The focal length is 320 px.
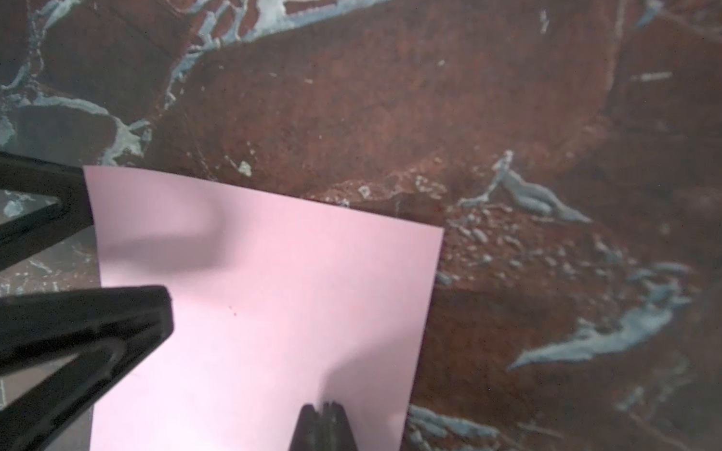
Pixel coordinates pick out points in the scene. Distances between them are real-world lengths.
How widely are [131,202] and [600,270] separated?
14.5 centimetres

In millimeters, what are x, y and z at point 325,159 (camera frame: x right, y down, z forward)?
(-11, -18, 96)

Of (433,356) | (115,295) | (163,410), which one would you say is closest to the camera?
(115,295)

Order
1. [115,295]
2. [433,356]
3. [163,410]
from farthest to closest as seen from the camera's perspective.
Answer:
[163,410] → [433,356] → [115,295]

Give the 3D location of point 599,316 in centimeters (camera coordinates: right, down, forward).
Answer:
(5.5, 2.0, 8.2)

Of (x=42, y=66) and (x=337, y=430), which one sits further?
(x=42, y=66)

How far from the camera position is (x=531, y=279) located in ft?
0.278

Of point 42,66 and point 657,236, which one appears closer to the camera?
point 657,236

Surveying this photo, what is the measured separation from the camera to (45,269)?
0.411ft

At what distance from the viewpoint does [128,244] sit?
0.113m

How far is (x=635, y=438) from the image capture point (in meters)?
0.081

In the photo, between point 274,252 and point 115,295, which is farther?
point 274,252

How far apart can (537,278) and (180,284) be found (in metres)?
0.110

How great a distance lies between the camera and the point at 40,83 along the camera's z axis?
123mm

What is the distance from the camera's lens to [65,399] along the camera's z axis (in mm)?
65

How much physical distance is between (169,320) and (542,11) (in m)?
0.117

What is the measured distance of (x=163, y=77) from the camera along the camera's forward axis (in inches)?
4.26

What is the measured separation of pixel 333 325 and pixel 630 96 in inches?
3.48

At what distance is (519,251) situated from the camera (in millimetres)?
85

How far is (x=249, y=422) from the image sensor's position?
0.340 feet

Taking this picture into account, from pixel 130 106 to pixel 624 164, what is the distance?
150mm

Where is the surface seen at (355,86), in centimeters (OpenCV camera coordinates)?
(-0.2, -3.6, 9.3)

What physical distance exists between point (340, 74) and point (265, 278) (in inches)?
2.43
